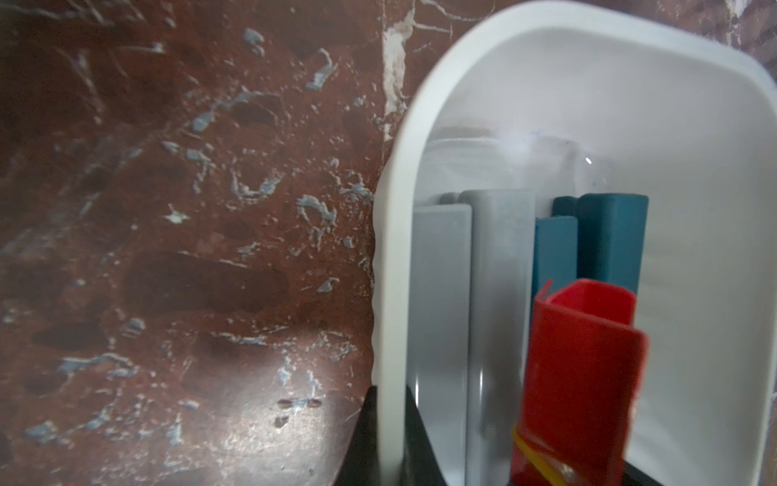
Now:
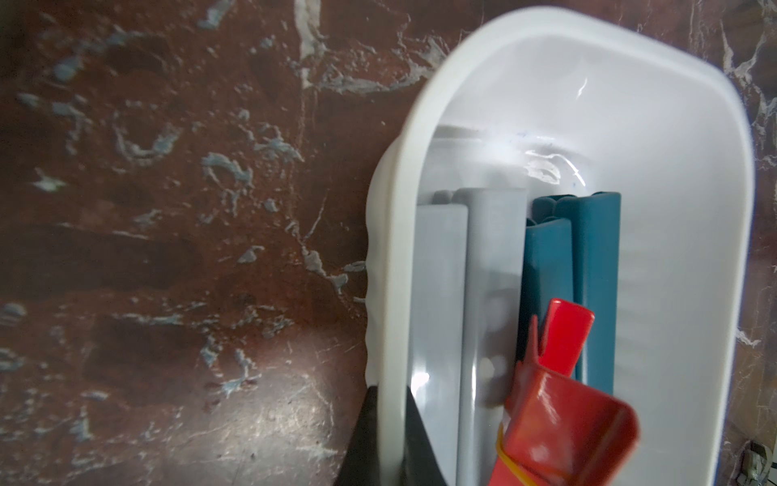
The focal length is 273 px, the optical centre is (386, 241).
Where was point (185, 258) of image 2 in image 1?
[274, 286]
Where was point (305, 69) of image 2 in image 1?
[387, 125]
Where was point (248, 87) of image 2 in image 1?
[340, 139]
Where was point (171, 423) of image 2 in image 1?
[247, 434]
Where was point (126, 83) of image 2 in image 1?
[245, 134]
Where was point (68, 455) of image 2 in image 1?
[162, 457]
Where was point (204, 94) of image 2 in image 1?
[304, 144]
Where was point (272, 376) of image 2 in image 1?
[334, 396]
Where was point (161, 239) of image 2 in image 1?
[257, 268]
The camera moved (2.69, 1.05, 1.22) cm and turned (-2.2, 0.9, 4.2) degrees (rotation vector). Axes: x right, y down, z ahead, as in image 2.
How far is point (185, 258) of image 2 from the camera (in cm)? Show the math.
Match in image 1: (274, 286)
Lens distortion: small
Without the rotation = (274, 286) rotated by (2.2, -0.9, -4.2) degrees = (273, 284)
Parallax in x = 273 − 185 = 88 px
Pixels from centre = 273 − 386 = -113 px
Depth = (focal length × move right − pixels from centre × move ahead) / parallax = (273 × 2.69 − (-113) × 1.22) / 88 = (734.37 − (-137.86)) / 88 = 872.23 / 88 = 9.9 cm
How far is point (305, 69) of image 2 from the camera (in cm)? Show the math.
Match in image 1: (387, 125)
Lens distortion: small, but non-square pixels can throw off triangulation
Depth by eye ≈ 10.8 cm
